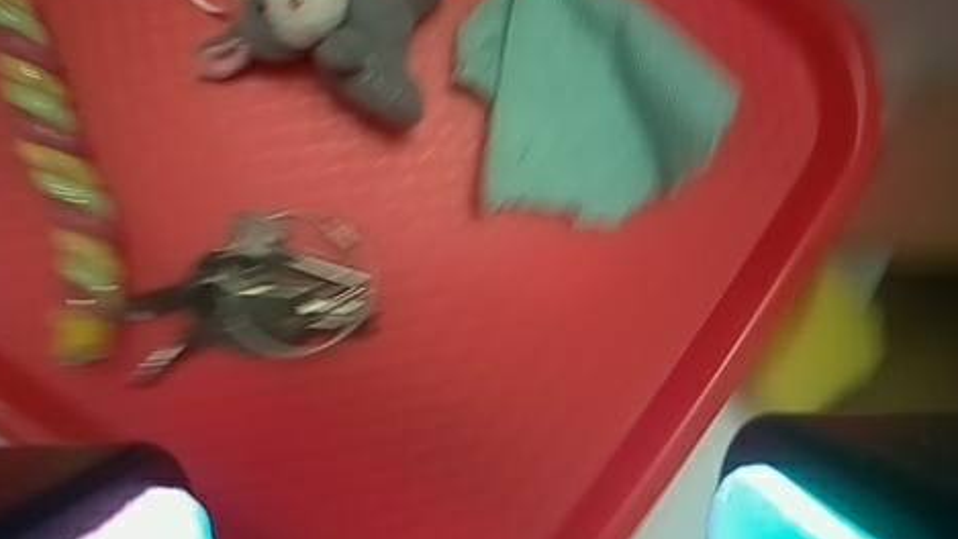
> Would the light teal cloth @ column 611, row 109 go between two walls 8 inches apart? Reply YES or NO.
YES
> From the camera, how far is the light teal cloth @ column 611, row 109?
About 9.8 inches
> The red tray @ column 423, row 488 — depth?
About 9.9 inches
